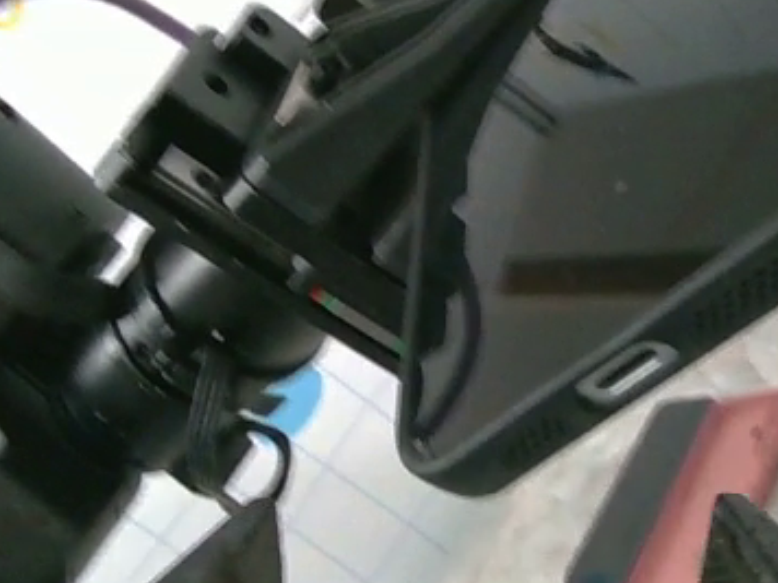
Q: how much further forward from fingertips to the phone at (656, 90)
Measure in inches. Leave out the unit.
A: 1.7
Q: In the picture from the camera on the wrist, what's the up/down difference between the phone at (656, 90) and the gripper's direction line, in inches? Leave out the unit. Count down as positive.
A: -1.6
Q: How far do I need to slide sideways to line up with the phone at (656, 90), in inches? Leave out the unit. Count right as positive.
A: 0.8
